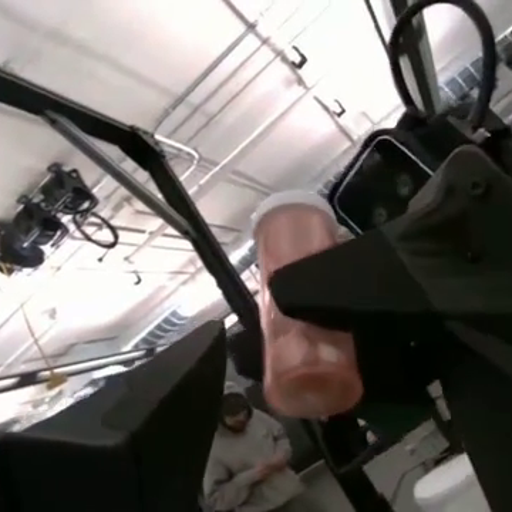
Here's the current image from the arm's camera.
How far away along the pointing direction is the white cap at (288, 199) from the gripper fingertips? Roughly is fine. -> about 4 cm
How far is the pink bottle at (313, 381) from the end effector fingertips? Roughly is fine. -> about 1 cm
